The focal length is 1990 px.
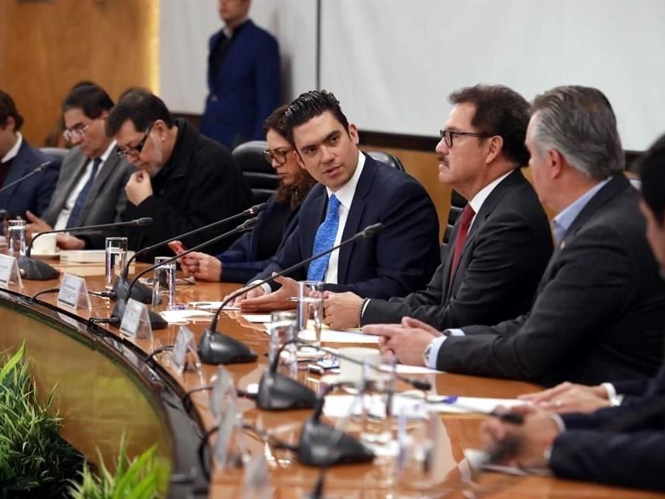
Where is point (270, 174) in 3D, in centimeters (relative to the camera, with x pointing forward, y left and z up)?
(825, 26, 31)

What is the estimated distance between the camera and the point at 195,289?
20.8 ft

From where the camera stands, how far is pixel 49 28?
558 inches

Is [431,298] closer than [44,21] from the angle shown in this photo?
Yes

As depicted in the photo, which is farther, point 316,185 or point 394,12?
point 394,12

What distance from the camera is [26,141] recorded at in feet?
33.3

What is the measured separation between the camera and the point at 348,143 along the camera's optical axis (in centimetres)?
602

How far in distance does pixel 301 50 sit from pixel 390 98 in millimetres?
1706

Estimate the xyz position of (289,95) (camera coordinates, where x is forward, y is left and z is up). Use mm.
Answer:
(10803, 233, 838)

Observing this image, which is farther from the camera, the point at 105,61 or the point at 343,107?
the point at 105,61

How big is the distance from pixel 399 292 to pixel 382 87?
320cm

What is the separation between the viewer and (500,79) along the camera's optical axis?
24.6ft

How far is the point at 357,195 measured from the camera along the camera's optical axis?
6046 millimetres

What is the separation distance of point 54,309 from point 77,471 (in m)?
0.59

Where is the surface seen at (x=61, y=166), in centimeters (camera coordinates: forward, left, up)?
(968, 132, 41)

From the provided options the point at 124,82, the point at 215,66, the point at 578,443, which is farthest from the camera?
the point at 124,82

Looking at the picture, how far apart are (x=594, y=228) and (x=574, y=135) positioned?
25 cm

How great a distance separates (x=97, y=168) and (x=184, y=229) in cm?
171

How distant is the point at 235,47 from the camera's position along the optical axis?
35.7ft

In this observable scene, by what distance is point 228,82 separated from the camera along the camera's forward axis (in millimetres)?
10940

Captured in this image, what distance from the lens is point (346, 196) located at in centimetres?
609

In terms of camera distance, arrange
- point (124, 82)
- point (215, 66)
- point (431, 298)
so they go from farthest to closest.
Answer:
point (124, 82) → point (215, 66) → point (431, 298)

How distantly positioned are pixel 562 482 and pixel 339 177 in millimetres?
3137
